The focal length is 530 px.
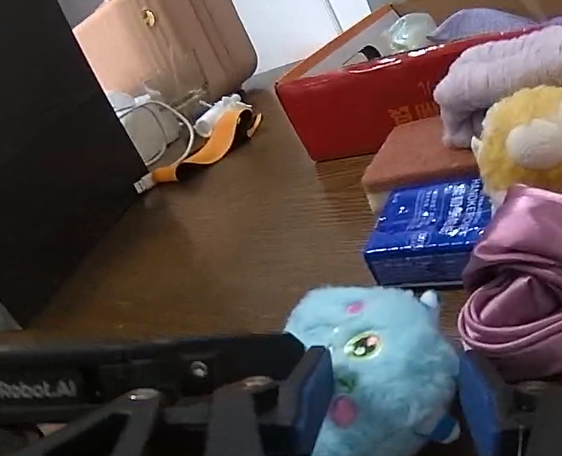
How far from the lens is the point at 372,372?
141 millimetres

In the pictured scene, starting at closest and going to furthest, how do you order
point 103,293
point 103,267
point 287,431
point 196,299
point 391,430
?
1. point 287,431
2. point 391,430
3. point 196,299
4. point 103,293
5. point 103,267

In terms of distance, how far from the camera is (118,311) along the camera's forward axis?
1.210 ft

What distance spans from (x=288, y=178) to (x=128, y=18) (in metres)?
0.456

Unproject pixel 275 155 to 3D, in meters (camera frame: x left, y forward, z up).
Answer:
(0.006, 0.473, 0.064)

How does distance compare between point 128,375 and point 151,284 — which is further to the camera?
point 151,284

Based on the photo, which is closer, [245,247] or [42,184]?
[245,247]

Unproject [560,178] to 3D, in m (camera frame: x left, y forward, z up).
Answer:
(-0.097, 0.167, 0.018)

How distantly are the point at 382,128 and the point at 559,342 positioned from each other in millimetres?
239

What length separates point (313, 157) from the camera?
408 mm

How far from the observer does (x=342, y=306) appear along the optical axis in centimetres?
17.1

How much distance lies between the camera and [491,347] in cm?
14.7

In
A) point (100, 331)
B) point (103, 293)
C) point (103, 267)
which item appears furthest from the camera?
point (103, 267)

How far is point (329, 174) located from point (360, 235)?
9.9 centimetres

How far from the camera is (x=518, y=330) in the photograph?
0.472 ft

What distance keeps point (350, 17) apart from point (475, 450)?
2.943 m

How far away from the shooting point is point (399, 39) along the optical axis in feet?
1.426

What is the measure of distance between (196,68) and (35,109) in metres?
0.277

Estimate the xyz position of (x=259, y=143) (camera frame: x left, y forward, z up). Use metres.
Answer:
(0.023, 0.529, 0.084)

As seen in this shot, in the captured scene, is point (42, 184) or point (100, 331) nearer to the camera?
point (100, 331)

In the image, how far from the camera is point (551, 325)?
0.140 metres

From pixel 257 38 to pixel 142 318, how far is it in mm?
3124

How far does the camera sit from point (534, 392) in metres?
0.088
